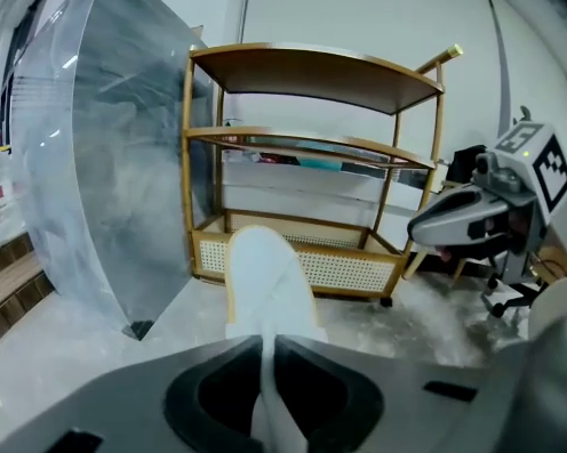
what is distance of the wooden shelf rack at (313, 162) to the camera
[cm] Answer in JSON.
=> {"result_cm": 64.7}
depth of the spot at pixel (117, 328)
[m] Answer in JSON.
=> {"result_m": 0.267}
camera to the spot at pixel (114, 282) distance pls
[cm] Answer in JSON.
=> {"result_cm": 22.7}
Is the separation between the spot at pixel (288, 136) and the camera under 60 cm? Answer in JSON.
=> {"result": true}
